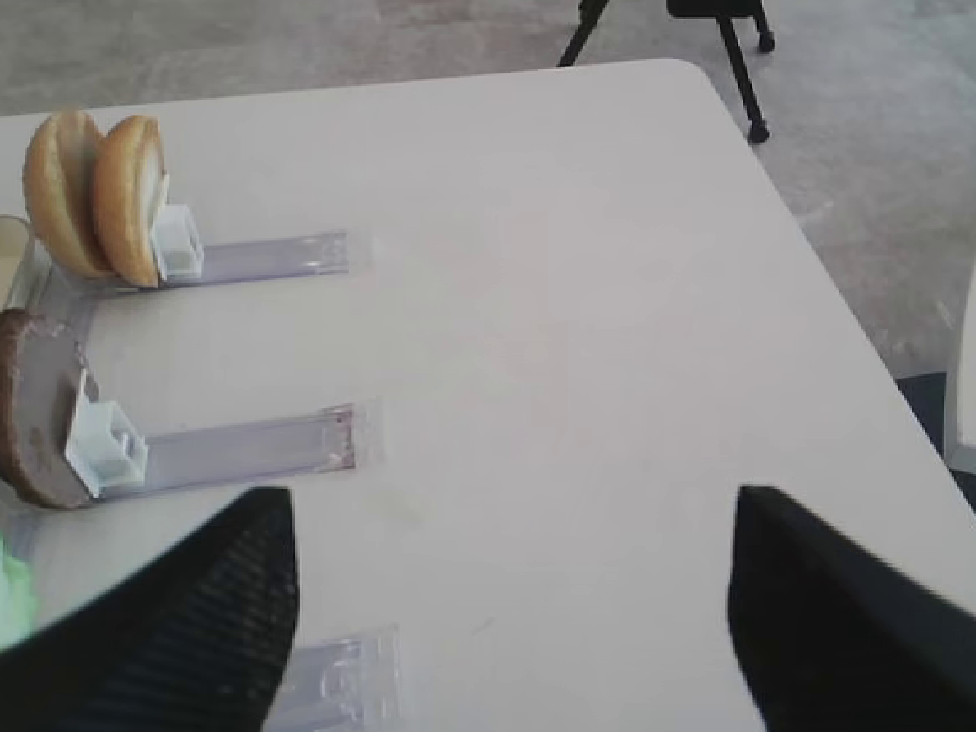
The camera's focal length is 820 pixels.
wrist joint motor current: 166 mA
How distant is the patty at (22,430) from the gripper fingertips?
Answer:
0.286 m
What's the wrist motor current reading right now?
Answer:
The wrist joint motor current is 166 mA.
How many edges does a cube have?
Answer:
12 edges
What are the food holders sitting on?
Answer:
They're on a smooth white tabletop with rounded corners.
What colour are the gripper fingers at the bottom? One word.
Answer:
Black
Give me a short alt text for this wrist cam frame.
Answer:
Burger buns and a brown patty stand in clear plastic holders on a white table, with dark gripper fingers in front.
